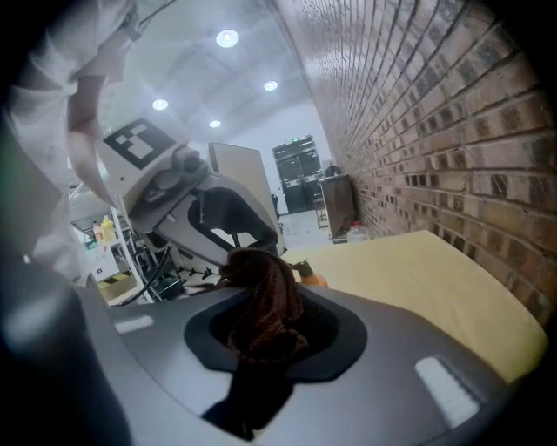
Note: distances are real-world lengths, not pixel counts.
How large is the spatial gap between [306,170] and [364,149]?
432.8 centimetres

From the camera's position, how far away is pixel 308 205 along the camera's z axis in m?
5.328

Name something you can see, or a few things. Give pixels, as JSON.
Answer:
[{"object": "cloth", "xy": [266, 305]}]

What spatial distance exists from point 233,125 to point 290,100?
9.001ft

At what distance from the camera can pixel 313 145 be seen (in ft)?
15.587

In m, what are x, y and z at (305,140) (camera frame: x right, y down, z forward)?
(1.075, -3.082, 4.803)

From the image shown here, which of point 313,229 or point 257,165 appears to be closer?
point 257,165

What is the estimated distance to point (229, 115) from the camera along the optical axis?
16.397 ft

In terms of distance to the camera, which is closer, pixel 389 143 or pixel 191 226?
pixel 191 226

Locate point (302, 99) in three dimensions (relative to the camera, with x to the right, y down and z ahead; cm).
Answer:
(95.9, -484.9, 431.2)

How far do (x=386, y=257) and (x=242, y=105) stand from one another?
6980 mm

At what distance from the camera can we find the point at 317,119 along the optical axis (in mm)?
4411

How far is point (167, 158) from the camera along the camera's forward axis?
96 millimetres

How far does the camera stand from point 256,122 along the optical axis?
16.357 feet

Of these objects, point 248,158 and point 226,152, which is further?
point 248,158

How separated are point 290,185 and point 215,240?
552.2 cm

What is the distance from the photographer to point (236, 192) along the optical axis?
14.9cm

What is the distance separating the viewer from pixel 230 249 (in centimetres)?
11.1
